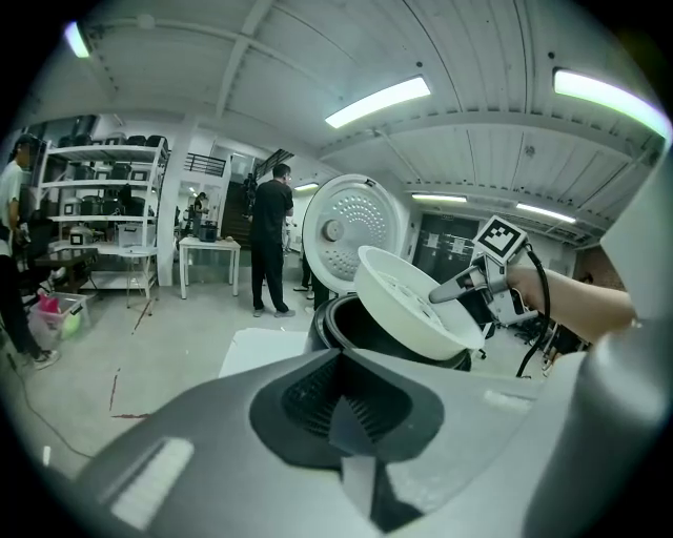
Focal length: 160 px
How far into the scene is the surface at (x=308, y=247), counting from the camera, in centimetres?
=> around 28.3 centimetres
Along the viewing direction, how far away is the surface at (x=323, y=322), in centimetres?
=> around 22.7 centimetres
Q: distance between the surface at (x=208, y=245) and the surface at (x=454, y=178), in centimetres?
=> around 438.1 centimetres
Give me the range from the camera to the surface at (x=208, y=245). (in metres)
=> around 1.688 metres
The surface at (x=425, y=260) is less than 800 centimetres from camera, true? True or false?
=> true
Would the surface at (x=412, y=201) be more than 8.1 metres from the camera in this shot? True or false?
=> false
